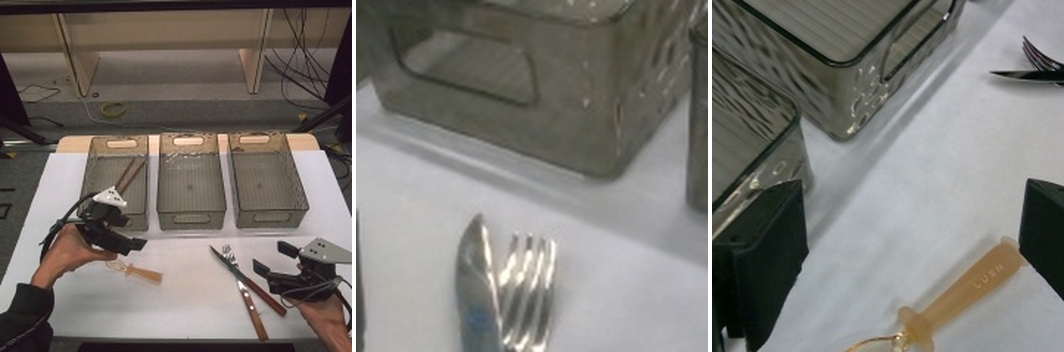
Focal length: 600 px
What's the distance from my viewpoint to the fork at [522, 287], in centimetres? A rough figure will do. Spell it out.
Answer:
Twenty-three centimetres.
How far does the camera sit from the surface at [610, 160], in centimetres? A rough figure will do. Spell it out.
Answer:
Twenty-six centimetres.
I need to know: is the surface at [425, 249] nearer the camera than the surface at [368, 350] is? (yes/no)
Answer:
No.
